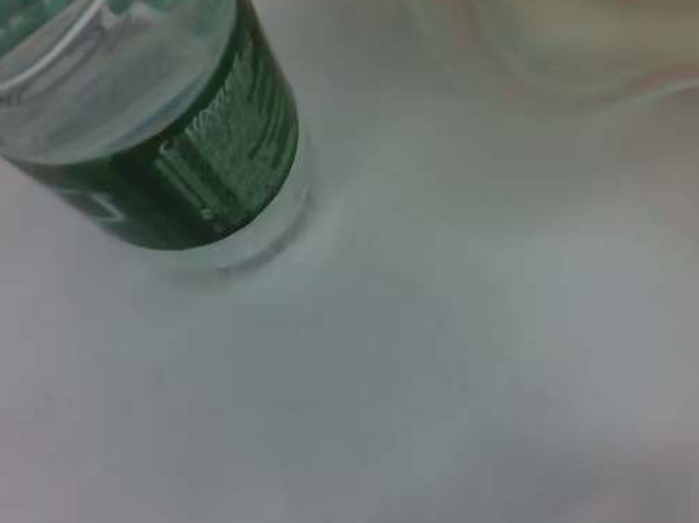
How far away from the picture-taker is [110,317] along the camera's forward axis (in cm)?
23.0

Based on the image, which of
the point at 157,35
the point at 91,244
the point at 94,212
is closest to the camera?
the point at 157,35

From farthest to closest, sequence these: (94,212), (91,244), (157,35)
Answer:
(91,244) → (94,212) → (157,35)

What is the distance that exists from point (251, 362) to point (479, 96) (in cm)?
9.5

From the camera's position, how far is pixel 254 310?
0.22m

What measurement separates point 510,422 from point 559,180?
0.213 ft

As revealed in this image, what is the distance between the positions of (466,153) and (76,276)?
0.11m

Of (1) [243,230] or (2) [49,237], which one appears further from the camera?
(2) [49,237]

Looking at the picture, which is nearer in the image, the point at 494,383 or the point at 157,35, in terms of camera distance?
the point at 157,35

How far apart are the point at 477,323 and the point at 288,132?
0.07 meters

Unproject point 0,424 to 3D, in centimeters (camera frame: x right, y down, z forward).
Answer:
(-9.1, 4.2, 22.6)

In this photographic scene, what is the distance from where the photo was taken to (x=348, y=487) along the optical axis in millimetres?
207

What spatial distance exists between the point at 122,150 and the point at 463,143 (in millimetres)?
104

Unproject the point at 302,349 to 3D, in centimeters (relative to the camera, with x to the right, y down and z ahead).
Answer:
(-1.2, 2.3, 21.9)

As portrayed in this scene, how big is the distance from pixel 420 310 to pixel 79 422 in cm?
9.3

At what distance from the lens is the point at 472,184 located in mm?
225

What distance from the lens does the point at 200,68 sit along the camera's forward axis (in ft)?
0.50

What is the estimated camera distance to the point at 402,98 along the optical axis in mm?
236

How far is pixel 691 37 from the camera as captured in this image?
8.92 inches

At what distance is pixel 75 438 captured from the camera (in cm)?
22.1

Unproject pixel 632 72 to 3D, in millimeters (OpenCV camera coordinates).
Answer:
(76, -51, 227)

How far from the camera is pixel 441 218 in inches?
8.80
